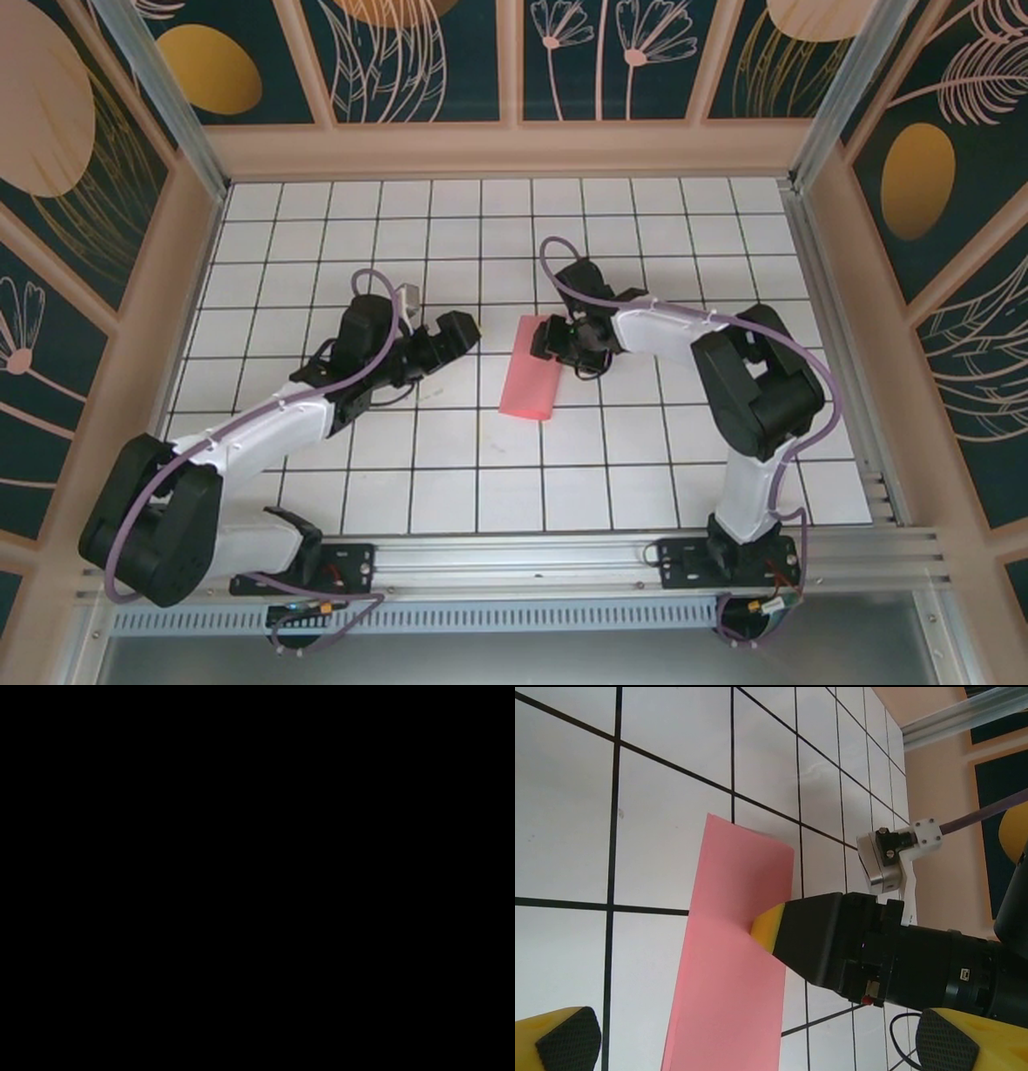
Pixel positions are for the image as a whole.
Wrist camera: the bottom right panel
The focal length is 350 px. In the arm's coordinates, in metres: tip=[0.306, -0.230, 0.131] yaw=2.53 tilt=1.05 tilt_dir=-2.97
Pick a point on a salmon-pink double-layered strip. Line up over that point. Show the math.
Salmon-pink double-layered strip: at (729, 992)
Going straight down, the gripper lands at: (565, 996)
Offset right in the picture ≈ 0.116 m
Offset up in the picture ≈ -0.003 m
Picture right, in the arm's axes = (cos(yaw), sin(yaw)) = (cos(2.53), sin(2.53)) = (-0.819, 0.574)
Picture up, in the arm's axes = (-sin(yaw), cos(yaw)) = (-0.574, -0.819)
Move = offset right * picture right + offset up * picture up = 0.116 * (-0.819, 0.574) + (-0.003) * (-0.574, -0.819) = (-0.093, 0.069) m
Target = tip + move = (0.306, -0.230) + (-0.093, 0.069) = (0.213, -0.161) m
Distance to move = sqrt((-0.093)^2 + 0.069^2) = 0.116 m
Lined up before the move (within 0.02 m)? 0.116 >= 0.02, so no
